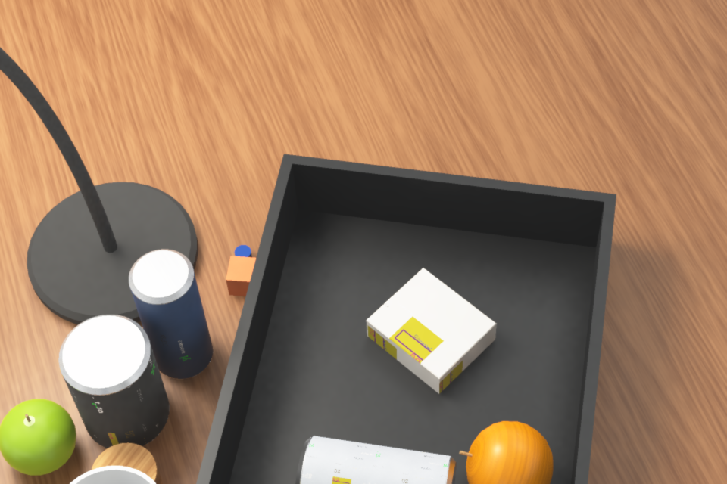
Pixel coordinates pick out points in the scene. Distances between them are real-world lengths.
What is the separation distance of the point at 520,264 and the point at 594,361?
0.166 m

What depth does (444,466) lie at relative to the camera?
3.668ft

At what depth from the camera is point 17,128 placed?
1.412 metres

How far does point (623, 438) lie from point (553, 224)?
207 mm

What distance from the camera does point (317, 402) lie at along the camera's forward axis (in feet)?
4.019

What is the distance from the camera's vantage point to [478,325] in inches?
48.40

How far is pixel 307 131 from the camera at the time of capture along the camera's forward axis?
139.7cm

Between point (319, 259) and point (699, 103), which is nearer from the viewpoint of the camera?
point (319, 259)

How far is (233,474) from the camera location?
3.905ft

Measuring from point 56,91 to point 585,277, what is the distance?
0.565m

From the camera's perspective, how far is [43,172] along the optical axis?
1380 mm

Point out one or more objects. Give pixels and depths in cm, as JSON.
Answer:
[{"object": "block", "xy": [239, 274], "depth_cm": 127.4}]

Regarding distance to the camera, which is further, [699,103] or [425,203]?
[699,103]

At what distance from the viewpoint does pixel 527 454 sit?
3.655 feet

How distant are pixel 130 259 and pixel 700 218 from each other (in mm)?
529

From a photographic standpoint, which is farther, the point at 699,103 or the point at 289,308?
the point at 699,103

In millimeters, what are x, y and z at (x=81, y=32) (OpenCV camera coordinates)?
(-294, -219, 1482)

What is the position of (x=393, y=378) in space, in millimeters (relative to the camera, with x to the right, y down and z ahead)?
(26, 119, 1236)
